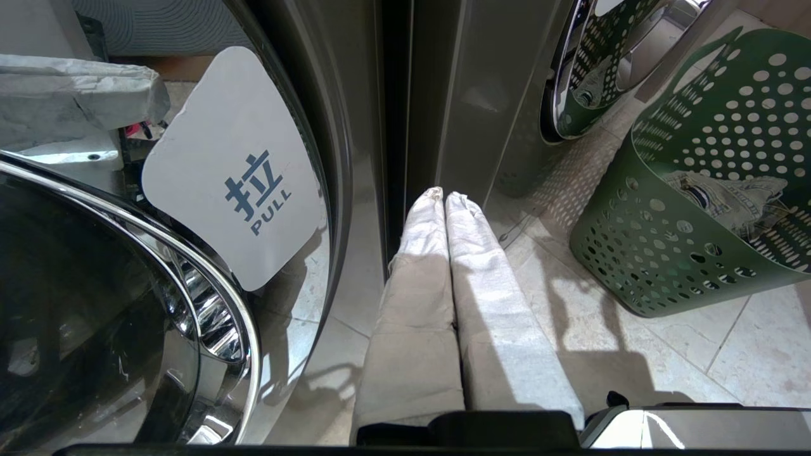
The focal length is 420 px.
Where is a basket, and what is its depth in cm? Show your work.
Position in the image: (666, 253)
Opposite edges: (689, 54), (689, 310)
Span in pixels = 310 - 54 = 256 px
True span: about 35.5 cm
Distance from the camera = focal length * true span / span in pixels = 420 * 35.5 / 256 = 58.2 cm
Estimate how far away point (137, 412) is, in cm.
20.2
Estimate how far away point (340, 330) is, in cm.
38.0
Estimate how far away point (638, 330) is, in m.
0.715
